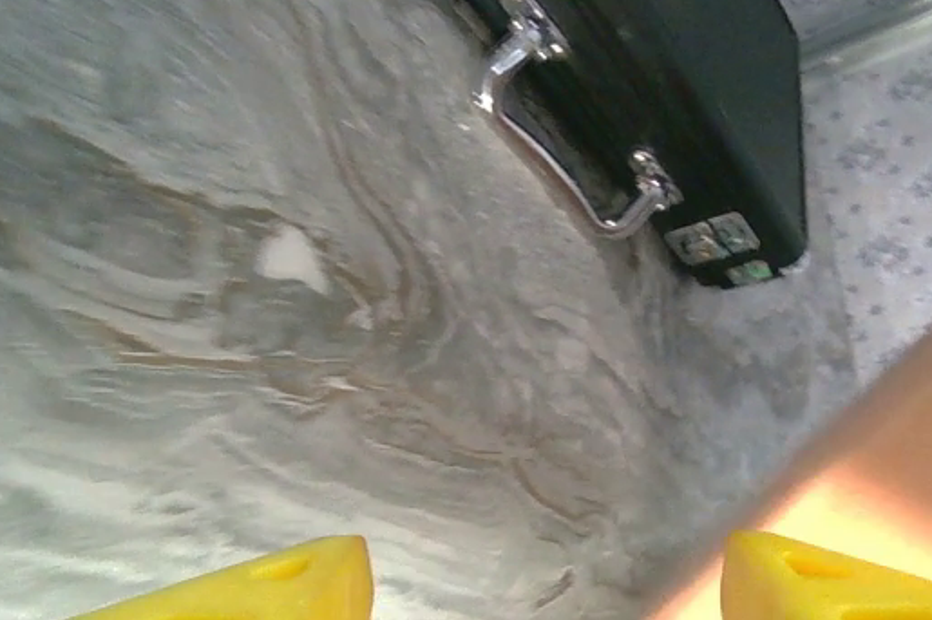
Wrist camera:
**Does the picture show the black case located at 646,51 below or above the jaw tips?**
above

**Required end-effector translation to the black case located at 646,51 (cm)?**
4.1cm right; 4.2cm up; 23.2cm forward

